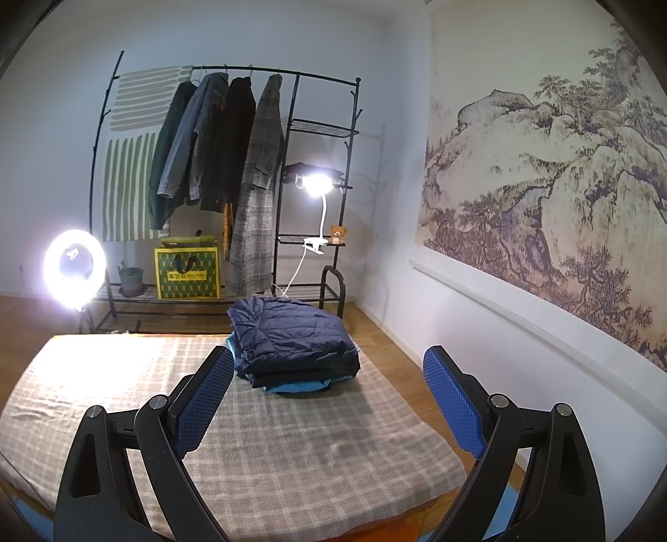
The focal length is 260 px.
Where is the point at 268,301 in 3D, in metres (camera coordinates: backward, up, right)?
(-0.780, -0.082, -0.189)

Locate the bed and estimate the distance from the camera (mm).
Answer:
[291, 450], 413 mm

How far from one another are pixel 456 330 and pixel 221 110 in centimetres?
142.1

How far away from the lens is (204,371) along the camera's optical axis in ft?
0.280

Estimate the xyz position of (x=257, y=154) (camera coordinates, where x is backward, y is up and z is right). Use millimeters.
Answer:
(-927, 488, -289)

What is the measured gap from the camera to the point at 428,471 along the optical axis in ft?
1.224

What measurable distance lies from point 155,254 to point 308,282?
3.633 feet

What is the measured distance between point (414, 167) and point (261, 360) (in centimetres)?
132.2

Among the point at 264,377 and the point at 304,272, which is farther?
the point at 304,272

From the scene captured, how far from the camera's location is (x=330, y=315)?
0.744 m

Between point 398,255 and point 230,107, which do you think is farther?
point 398,255

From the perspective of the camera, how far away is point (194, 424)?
0.223 feet

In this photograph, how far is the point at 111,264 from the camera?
1046 mm

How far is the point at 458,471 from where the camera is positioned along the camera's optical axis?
0.364m

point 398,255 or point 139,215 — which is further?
point 398,255

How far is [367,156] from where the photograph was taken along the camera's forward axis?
67.26 inches

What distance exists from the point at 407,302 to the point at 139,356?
4.355 ft

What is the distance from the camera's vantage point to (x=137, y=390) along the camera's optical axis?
0.452 m
